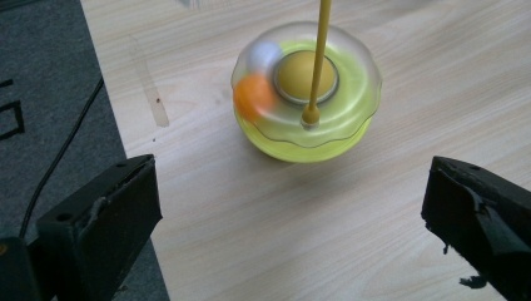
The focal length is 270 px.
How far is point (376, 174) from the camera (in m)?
0.197
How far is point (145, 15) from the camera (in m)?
0.233
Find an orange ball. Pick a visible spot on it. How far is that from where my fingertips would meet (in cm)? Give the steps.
Where the fingertips would meet: pixel (288, 168), depth: about 11.4 cm
Orange ball: pixel (252, 95), depth: about 15.3 cm
Ahead = object depth - fingertip depth = 15.3 - 11.4 = 3.9 cm
Right of the fingertips: about -1.7 cm
Down from the fingertips: about -3.8 cm
Distance = sqrt(ahead^2 + right^2 + down^2) = sqrt(3.9^2 + (-1.7)^2 + (-3.8)^2) = 5.7 cm
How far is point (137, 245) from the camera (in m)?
0.077
